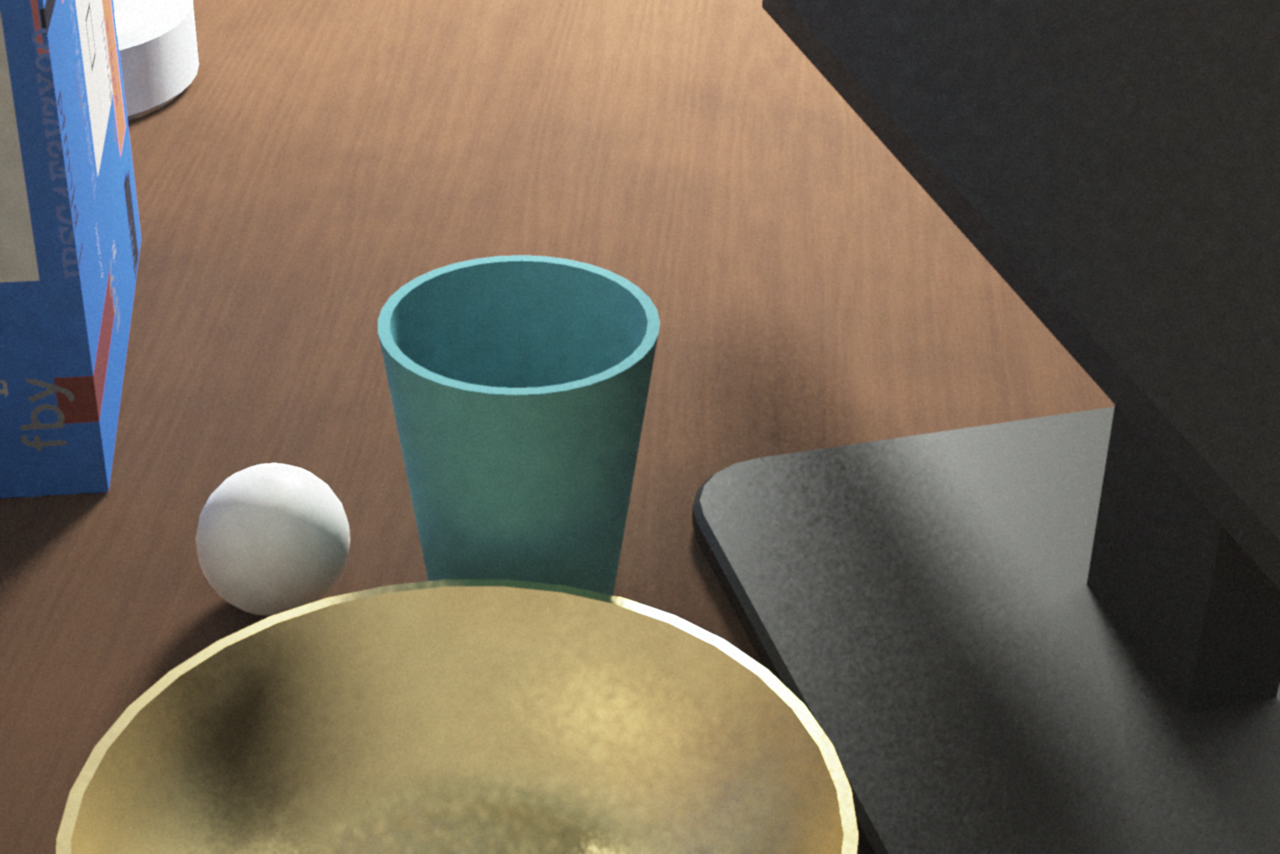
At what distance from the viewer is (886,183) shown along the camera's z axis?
2.650ft

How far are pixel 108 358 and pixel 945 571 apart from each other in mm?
252

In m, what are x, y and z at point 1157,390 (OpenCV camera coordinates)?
(0.120, -0.008, 0.508)

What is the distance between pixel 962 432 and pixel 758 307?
0.11 metres

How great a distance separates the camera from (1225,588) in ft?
1.70

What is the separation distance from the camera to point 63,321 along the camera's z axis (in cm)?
59.6

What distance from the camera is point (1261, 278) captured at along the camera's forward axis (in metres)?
0.46

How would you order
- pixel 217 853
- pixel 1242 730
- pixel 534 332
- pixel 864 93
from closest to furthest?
1. pixel 217 853
2. pixel 1242 730
3. pixel 534 332
4. pixel 864 93

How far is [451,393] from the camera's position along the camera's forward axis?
522 mm

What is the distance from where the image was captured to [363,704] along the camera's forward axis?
20.69 inches

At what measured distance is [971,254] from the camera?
0.76m

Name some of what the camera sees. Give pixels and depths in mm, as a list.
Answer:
- cup (520, 447): 528 mm

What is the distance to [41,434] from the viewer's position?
61.4 cm

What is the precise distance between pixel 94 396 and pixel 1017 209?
25.7 cm

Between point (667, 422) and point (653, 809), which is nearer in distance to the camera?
point (653, 809)

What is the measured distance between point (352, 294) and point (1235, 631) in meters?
0.33

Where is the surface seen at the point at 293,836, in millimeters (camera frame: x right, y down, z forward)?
(-79, 94, 502)

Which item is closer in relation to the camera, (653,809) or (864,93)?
(653,809)
